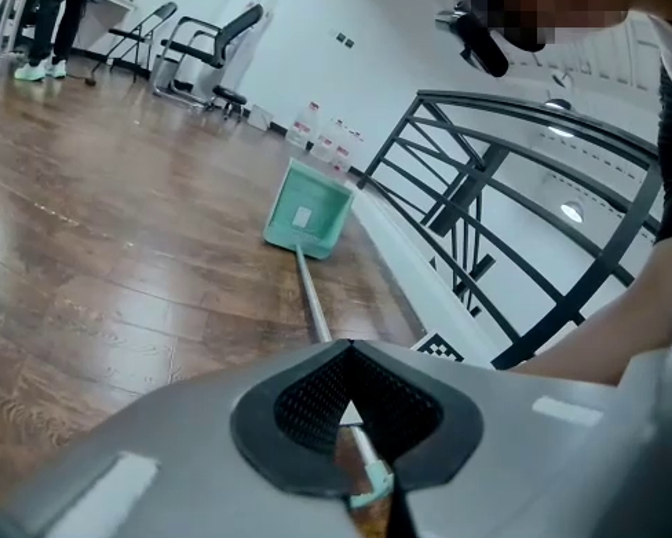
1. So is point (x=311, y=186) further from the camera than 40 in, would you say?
no
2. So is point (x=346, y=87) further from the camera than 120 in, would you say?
no
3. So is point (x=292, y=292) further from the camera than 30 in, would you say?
no
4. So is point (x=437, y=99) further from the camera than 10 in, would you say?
yes
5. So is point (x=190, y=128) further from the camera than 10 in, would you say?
yes
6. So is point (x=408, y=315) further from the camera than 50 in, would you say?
no
